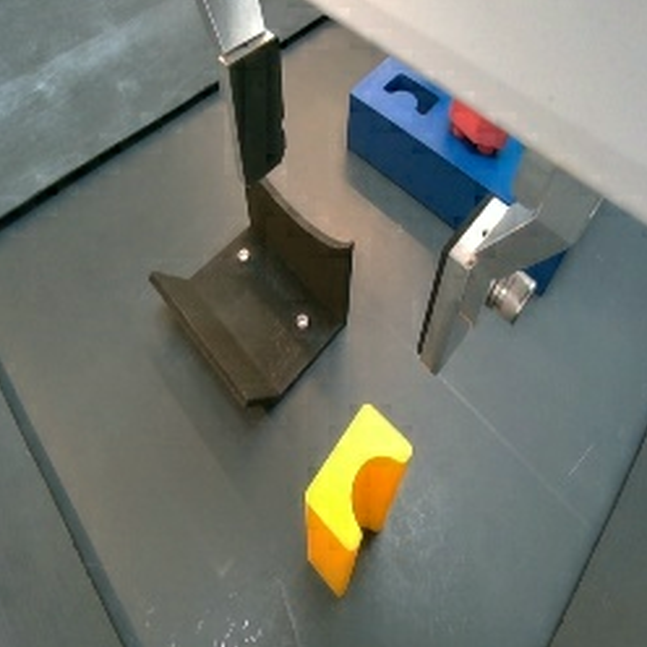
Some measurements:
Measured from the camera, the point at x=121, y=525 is 273 millimeters away.
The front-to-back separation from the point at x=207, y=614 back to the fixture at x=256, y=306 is 92 millimeters.
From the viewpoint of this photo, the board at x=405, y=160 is 395 millimeters away.
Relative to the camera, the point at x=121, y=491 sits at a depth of 282 millimeters.
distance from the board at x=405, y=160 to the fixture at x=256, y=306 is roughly 181 millimeters
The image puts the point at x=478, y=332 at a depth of 343 millimeters.
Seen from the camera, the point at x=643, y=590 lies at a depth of 232 millimeters.
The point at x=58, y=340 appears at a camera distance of 334 millimeters.
